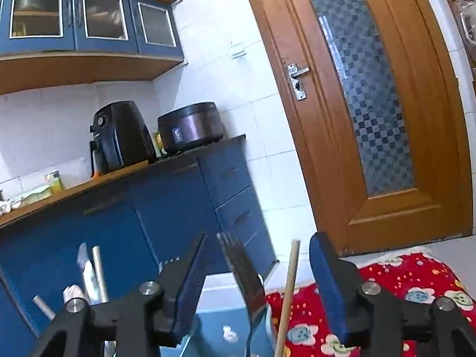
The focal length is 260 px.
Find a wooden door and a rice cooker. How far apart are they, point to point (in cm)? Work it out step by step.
Wooden door: pixel (360, 81), depth: about 109.7 cm
Rice cooker: pixel (191, 125), depth: about 117.4 cm
Difference in the image plane: about 80.7 cm
Depth difference = 117.4 - 109.7 = 7.7 cm
Straight-line distance = sqrt(difference in the image plane^2 + depth difference^2) = sqrt(80.7^2 + 7.7^2) = 81.1 cm
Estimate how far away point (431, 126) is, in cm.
101.1
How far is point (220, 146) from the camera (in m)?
1.205
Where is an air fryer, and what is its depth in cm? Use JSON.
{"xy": [121, 136], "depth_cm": 92.0}
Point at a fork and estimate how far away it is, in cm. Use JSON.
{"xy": [243, 281], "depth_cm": 13.1}
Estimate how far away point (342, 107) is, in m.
1.156
